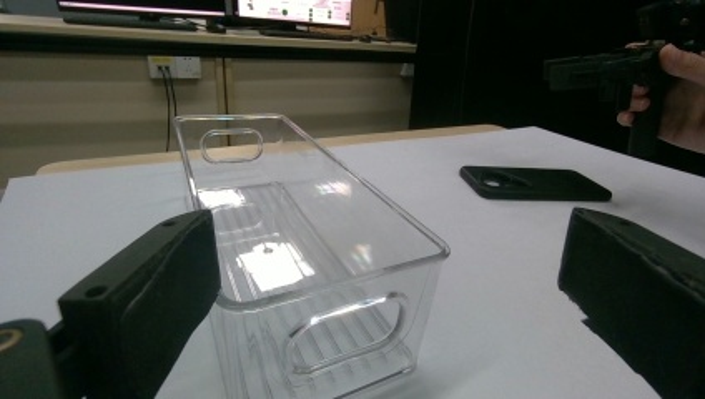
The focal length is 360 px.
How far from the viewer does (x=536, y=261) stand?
294mm

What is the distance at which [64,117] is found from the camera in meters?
1.20

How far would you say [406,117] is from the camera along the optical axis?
2.09 meters

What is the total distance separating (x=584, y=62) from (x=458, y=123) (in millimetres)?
1379

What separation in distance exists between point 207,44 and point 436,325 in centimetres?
106.1

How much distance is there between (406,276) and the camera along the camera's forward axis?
153 millimetres

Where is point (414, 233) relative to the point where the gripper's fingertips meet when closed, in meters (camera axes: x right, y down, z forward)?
(0.021, 0.010, 0.067)

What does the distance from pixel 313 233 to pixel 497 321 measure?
0.15 meters

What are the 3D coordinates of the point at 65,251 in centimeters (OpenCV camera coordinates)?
(-21.0, 3.8, 26.1)

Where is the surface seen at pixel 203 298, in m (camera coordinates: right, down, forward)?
(-0.034, 0.022, 0.081)

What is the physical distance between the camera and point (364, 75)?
1813mm

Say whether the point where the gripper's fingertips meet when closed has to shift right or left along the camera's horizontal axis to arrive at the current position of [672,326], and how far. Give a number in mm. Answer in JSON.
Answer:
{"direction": "right", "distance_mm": 47}

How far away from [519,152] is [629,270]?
1.749 ft

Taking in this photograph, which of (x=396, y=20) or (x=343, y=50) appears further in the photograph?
(x=396, y=20)

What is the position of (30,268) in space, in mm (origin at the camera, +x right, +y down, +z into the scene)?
(-219, 47, 243)

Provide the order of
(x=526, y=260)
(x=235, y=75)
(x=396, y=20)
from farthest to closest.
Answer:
(x=396, y=20) → (x=235, y=75) → (x=526, y=260)

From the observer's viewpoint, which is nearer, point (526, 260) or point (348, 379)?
point (348, 379)

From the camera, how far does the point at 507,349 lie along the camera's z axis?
209 millimetres

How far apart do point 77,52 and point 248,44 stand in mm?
431

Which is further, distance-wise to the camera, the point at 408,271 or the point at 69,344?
the point at 408,271

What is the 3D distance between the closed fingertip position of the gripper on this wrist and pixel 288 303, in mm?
47

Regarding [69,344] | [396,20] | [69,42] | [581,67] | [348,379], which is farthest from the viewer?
[396,20]

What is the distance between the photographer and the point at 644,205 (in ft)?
1.37

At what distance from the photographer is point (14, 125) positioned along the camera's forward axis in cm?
113.6

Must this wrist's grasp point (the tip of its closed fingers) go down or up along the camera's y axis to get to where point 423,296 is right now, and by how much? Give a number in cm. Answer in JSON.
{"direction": "down", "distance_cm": 3.7}

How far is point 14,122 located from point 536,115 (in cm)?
188.2

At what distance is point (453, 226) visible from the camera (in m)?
0.34
